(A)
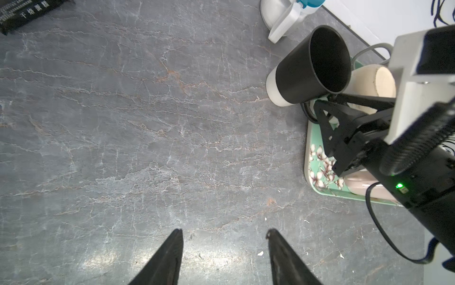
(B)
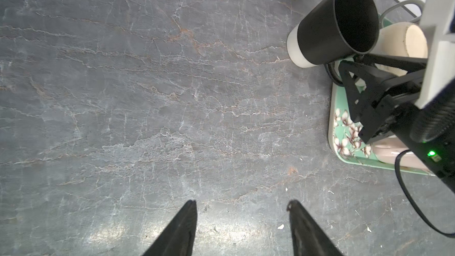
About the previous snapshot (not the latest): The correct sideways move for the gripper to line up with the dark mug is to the right.
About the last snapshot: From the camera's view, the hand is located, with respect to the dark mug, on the left.
